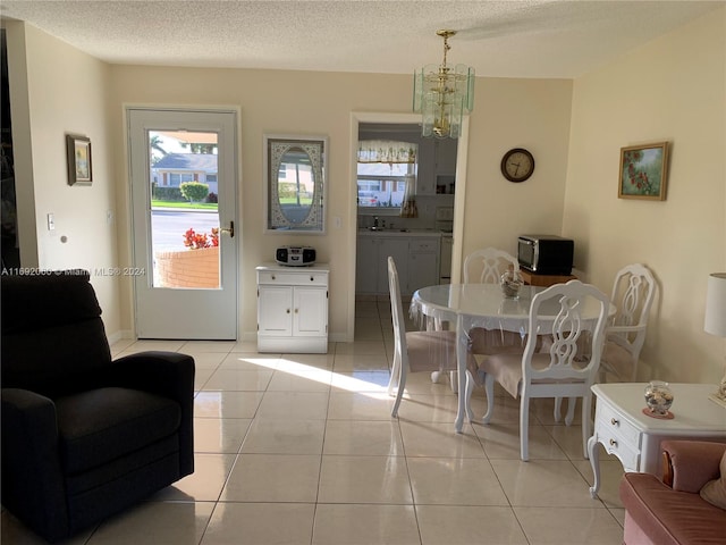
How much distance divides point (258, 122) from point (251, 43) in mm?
1016

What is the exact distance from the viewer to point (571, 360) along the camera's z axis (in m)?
3.06

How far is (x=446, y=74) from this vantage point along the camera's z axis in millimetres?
3311

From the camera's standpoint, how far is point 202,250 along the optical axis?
4.98m

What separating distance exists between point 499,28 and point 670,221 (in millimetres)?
1529

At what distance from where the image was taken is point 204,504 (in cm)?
255

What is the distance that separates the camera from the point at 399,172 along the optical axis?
726 cm

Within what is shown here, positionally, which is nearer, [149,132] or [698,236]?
[698,236]

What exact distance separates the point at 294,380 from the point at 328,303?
38.7 inches

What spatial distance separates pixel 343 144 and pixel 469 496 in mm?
3157

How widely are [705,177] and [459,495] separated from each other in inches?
83.2

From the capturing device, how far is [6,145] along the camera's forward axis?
146 inches

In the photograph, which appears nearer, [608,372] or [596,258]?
[608,372]

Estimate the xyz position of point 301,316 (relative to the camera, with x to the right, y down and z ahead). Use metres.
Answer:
(-0.52, 0.37, 4.80)

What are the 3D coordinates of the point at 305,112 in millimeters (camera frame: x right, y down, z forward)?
(-489, -1362, 4836)

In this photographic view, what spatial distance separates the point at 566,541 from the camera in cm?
235

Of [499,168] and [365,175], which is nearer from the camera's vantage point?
[499,168]

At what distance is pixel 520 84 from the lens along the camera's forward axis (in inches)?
190

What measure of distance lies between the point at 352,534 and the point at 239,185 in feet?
10.7

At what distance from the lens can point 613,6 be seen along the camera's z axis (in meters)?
2.95

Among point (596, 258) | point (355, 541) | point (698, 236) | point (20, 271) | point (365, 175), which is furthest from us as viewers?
point (365, 175)

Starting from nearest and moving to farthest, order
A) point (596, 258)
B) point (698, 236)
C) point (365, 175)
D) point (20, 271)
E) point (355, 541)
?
point (355, 541) → point (698, 236) → point (20, 271) → point (596, 258) → point (365, 175)

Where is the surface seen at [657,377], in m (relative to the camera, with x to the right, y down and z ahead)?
(1.83, 0.65, 3.53)
